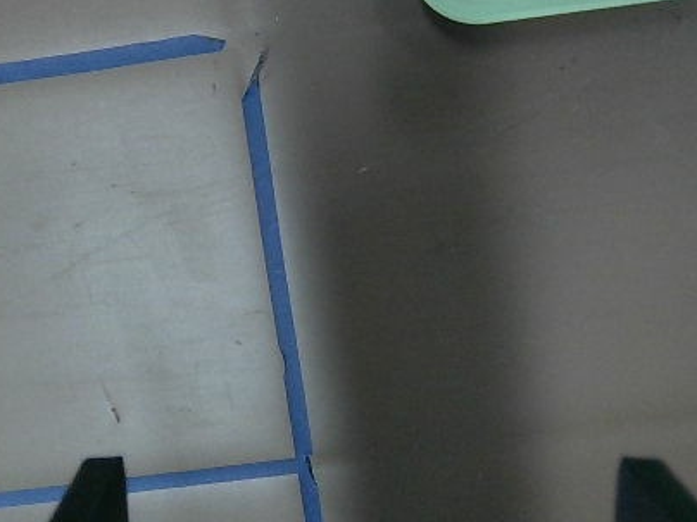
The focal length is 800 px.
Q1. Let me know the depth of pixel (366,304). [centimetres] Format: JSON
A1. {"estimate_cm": 43.9}

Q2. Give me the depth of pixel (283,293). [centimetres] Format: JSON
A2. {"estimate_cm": 43.5}

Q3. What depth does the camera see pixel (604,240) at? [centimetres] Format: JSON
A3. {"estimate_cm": 43.3}

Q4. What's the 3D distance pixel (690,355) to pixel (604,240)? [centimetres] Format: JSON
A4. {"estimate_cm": 8.4}

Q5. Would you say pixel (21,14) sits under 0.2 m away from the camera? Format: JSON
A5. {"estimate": false}

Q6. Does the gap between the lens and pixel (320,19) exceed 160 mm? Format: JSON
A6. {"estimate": true}

